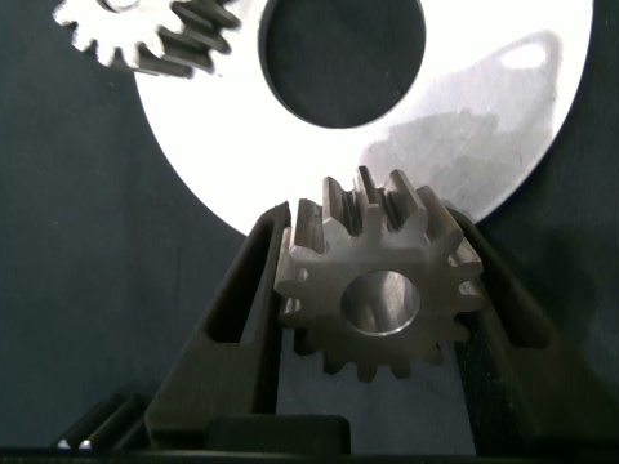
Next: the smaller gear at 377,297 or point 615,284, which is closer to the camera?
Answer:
smaller gear at 377,297
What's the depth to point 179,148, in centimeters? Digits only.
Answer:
14.0
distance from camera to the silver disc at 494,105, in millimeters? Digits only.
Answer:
121
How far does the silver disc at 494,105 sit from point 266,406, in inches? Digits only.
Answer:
4.1
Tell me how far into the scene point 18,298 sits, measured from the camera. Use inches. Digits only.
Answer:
7.3
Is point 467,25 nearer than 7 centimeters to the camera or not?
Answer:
No.
